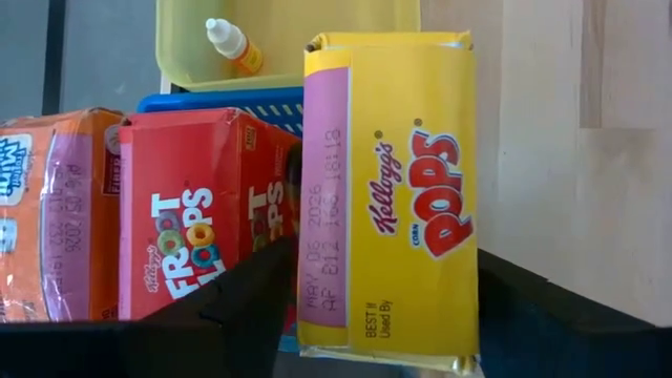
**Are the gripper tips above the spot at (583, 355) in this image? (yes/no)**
Yes.

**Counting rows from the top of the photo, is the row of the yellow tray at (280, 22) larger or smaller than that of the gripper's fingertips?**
The row number is smaller for the yellow tray at (280, 22).

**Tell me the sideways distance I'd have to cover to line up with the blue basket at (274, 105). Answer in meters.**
That's 0.041 meters to the left.

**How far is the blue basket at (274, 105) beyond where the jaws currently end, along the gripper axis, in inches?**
2.7 inches or so.

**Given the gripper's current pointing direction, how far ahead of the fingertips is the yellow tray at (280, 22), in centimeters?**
Roughly 15.7 centimeters ahead of the tips.

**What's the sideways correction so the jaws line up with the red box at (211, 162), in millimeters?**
That's 44 millimeters to the left.

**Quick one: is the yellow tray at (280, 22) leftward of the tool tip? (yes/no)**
yes

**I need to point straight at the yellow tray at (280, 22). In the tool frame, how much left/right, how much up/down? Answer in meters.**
Go 0.050 meters to the left and 0.086 meters up.

